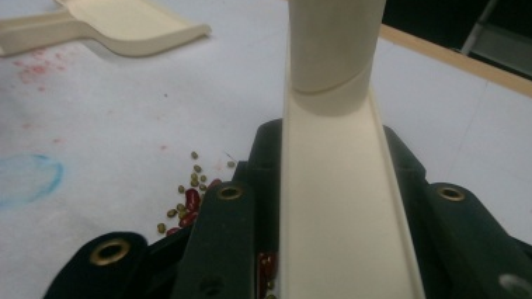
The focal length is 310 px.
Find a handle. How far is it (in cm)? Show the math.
Pixel: (31, 32)
Edge pixels: (38, 15), (43, 45)
Size in the image = sqrt((43 - 38)^2 + (45 - 15)^2) = 30 px
Real size: about 2.8 cm
Depth = focal length * real size / size in the image = 310 * 2.8 / 30 = 28.9 cm
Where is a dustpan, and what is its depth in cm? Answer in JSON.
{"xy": [108, 13], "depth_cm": 35.8}
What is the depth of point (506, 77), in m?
0.413
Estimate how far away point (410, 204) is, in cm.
7.6
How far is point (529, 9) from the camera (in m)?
1.300
